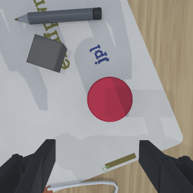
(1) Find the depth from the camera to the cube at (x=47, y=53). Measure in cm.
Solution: 14.7
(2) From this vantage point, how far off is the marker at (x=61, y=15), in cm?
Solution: 16.0
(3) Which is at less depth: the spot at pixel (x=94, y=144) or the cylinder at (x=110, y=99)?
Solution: cylinder at (x=110, y=99)
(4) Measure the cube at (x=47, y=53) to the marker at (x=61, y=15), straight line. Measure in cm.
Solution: 4.7
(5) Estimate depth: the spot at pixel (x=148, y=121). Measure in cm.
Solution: 18.2
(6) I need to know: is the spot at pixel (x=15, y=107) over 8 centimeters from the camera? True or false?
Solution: True
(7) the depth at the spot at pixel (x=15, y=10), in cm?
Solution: 17.1
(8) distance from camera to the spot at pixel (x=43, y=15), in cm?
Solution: 16.0
